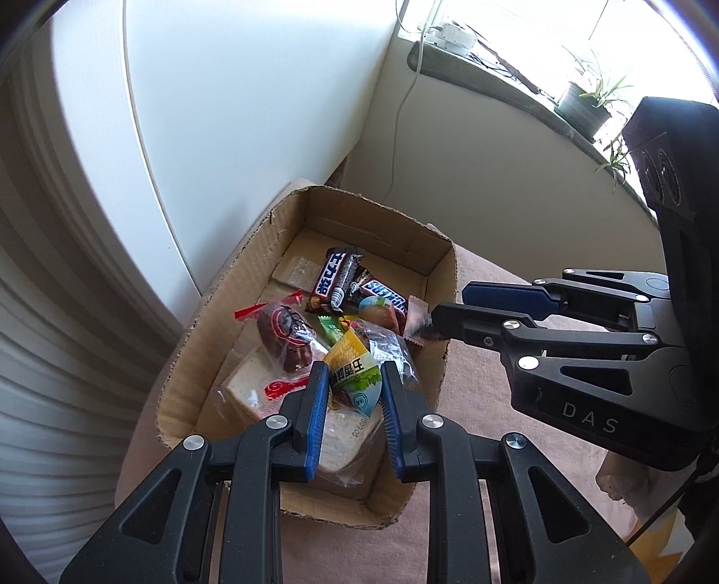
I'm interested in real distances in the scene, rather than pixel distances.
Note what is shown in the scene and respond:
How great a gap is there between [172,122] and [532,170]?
74.2 cm

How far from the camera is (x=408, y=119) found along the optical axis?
1.828 ft

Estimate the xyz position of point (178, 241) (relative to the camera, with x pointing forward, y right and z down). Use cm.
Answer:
(17.5, -13.4, -4.2)

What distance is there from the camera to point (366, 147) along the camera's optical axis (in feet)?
2.207

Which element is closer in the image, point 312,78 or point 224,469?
point 224,469

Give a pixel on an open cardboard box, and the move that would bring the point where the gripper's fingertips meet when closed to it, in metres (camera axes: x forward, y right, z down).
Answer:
[216,310], offset (0.051, -0.100, -0.025)

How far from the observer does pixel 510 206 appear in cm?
65.2

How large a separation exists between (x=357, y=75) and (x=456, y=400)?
0.518m

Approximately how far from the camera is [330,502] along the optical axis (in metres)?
0.158

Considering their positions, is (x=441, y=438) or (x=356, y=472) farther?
(x=356, y=472)

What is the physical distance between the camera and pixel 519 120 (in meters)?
0.456

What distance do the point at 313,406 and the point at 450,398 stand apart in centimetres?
19.9

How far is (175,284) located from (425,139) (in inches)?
25.28

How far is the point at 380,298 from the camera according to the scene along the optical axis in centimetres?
23.9

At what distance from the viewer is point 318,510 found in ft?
0.444

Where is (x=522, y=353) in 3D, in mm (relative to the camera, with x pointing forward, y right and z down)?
(83, 60, 20)

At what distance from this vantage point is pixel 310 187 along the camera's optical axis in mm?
253

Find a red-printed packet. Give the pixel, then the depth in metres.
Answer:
[283, 333], 0.167 metres

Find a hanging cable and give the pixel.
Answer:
(395, 135)

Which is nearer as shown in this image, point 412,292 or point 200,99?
point 200,99
